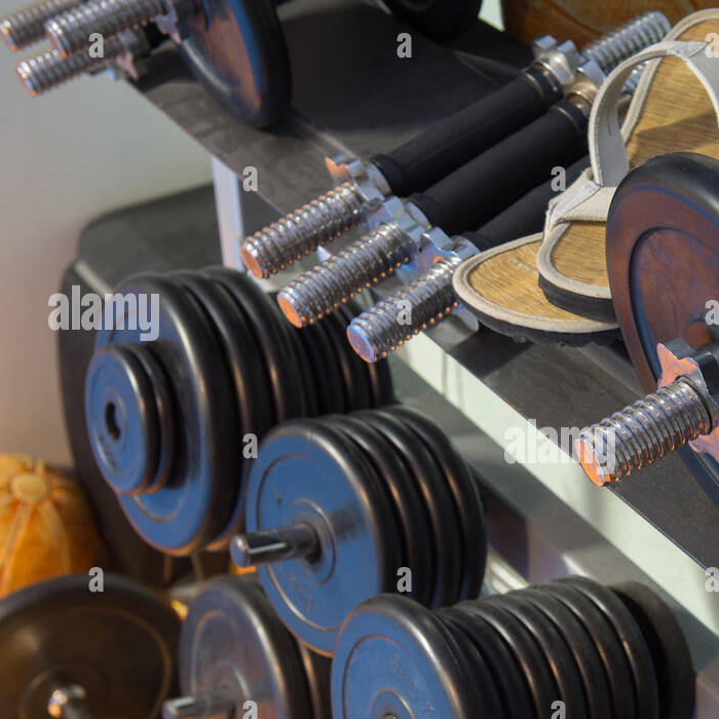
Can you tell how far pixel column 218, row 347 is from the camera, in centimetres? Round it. Estimated at 132 cm.
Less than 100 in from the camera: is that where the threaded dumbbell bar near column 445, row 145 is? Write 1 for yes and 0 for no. 1
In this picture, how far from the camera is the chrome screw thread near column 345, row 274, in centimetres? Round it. I'd say 114 cm.
